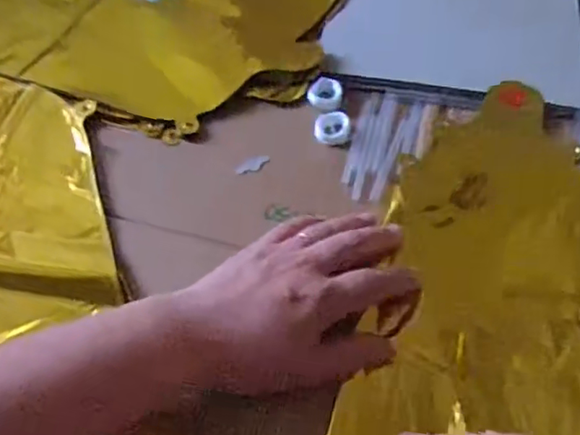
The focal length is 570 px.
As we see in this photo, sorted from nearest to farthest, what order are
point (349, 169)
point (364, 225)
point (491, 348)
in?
point (491, 348) → point (364, 225) → point (349, 169)

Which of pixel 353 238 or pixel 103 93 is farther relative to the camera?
pixel 103 93

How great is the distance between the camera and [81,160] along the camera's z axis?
1.349ft

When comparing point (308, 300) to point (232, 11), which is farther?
point (232, 11)

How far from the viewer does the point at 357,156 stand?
42.6 cm

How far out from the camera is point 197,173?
16.28 inches

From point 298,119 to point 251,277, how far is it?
0.176m

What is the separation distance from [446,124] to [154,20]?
0.851ft

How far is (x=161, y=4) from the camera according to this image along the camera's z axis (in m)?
0.511

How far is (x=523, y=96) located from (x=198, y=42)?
0.260 meters

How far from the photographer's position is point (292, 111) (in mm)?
447

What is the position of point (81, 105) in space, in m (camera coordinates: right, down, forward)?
(-0.164, -0.087, 0.445)

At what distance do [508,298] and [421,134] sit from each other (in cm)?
14.5

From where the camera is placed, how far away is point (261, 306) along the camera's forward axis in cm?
29.5

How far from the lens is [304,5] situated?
1.695ft

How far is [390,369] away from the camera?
0.326 m

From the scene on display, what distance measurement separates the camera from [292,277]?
0.312 m

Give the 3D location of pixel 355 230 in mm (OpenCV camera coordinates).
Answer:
(40, 8, 362)

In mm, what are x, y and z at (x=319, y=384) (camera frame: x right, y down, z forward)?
(16, 88, 299)

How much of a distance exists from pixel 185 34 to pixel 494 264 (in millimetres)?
311

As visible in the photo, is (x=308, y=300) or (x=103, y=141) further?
(x=103, y=141)

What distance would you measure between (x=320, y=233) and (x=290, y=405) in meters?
0.108

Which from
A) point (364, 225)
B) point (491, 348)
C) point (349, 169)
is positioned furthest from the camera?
point (349, 169)
